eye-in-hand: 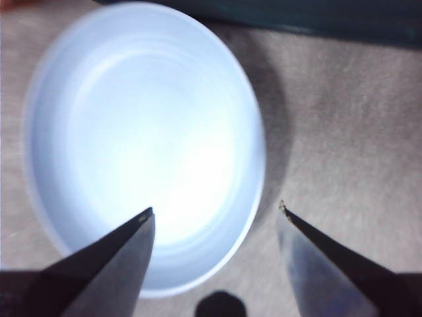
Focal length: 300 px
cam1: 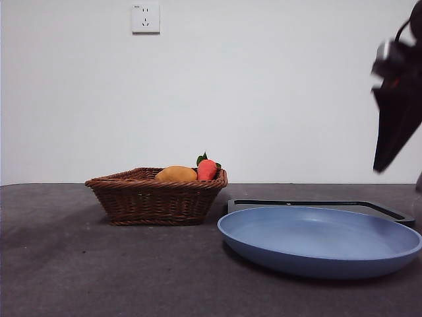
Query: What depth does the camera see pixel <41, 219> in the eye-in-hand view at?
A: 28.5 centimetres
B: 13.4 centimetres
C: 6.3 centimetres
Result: A
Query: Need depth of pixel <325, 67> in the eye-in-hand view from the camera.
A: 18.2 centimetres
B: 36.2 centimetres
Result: A
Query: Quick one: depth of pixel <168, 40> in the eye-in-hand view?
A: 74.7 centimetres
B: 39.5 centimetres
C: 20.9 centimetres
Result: C
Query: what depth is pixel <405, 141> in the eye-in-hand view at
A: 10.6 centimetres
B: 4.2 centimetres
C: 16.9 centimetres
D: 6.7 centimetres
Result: C
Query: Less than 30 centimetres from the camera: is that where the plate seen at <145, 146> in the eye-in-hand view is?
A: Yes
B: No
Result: A
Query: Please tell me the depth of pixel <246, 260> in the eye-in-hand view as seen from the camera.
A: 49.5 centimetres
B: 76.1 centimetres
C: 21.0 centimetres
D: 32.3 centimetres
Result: C
